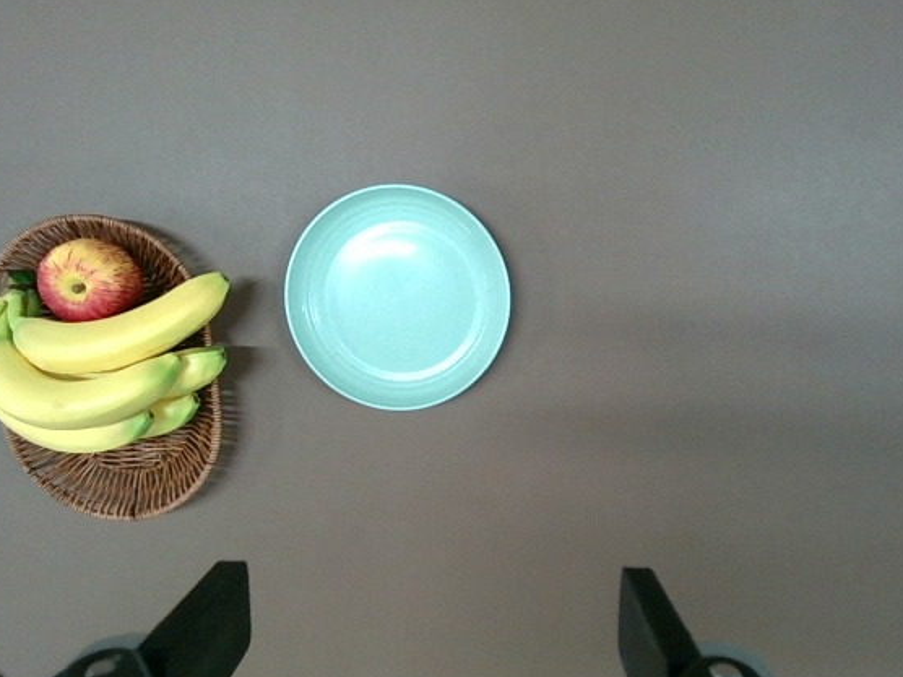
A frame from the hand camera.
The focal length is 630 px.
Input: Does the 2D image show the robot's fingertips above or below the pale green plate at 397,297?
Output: Below.
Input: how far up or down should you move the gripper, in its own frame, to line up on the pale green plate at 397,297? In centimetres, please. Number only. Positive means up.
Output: 8.6
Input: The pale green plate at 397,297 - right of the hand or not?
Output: No.
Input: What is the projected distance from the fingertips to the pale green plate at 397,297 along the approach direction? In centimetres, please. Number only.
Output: 41.5
